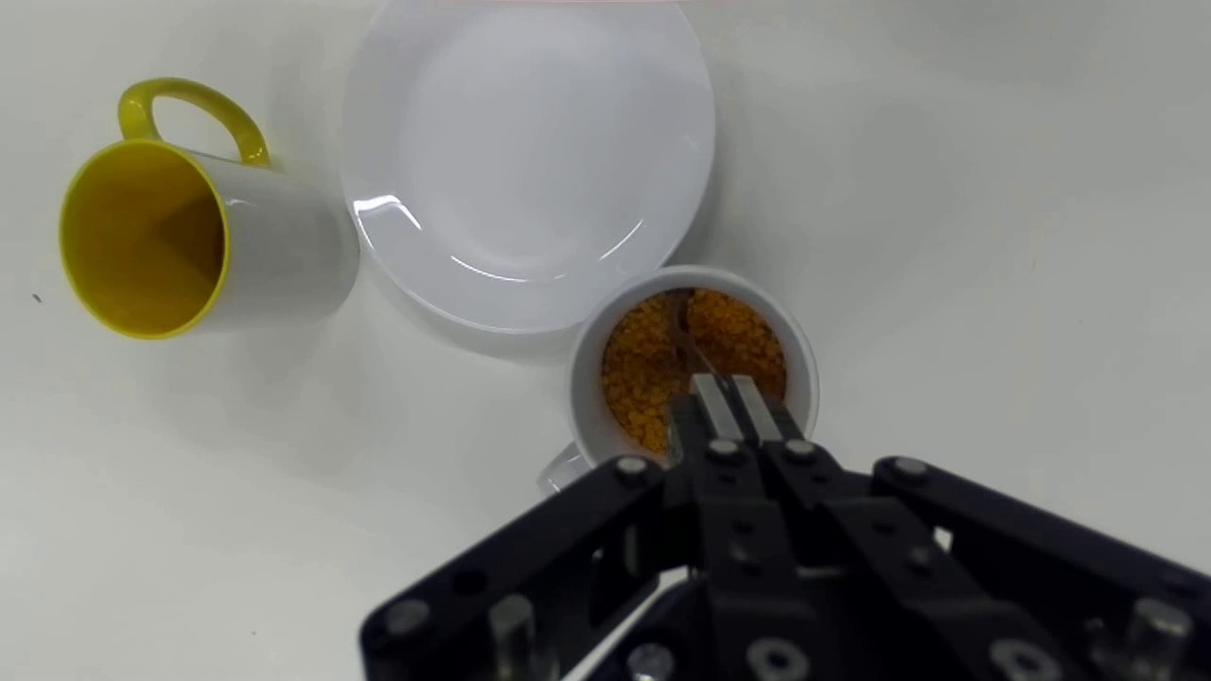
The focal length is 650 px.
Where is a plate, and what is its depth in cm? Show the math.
Pixel: (527, 116)
Edge pixels: (340, 164), (708, 170)
Apparent span = √((708 − 340)² + (170 − 164)²) = 368 px
Physical span ≈ 19.3 cm
Distance = focal length × physical span ÷ apparent span = 650 × 19.3 ÷ 368 = 34.1 cm
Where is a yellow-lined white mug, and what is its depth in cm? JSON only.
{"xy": [203, 247], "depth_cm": 34.0}
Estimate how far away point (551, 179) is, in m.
0.33
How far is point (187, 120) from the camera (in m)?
0.36
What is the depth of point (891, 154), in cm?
29.8
